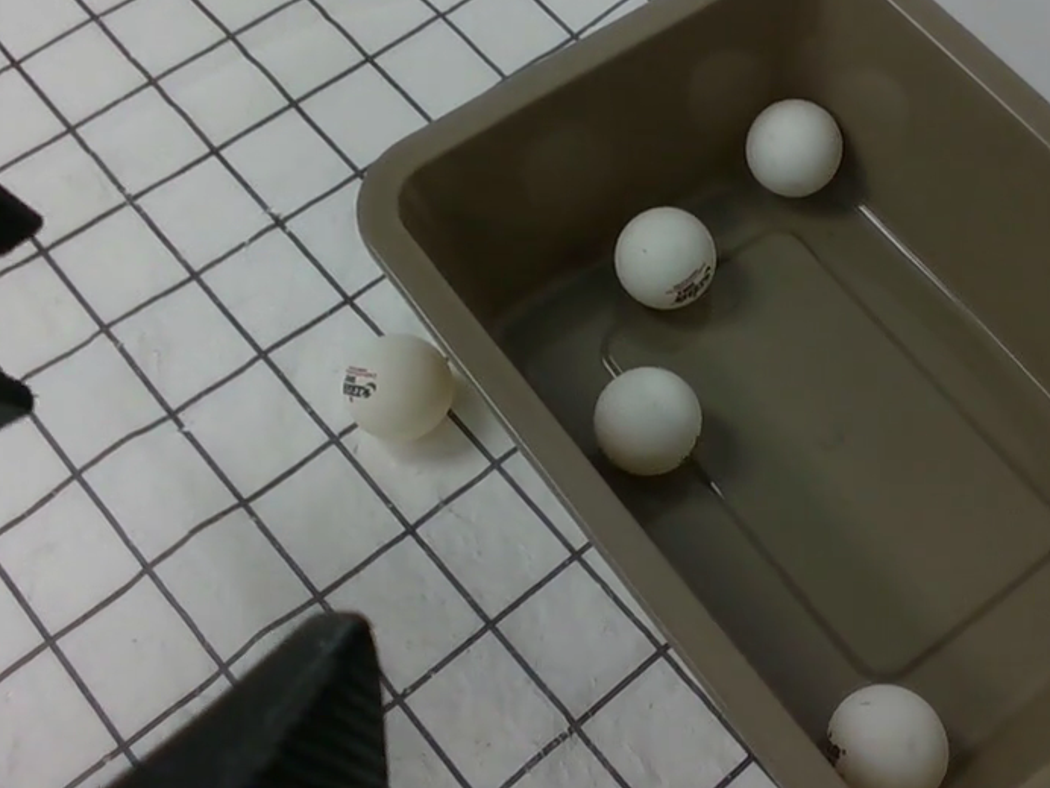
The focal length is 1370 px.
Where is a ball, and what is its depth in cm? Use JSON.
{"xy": [648, 419], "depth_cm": 50.3}
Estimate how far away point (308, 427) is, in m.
0.529
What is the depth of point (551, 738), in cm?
47.3
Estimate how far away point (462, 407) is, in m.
0.537
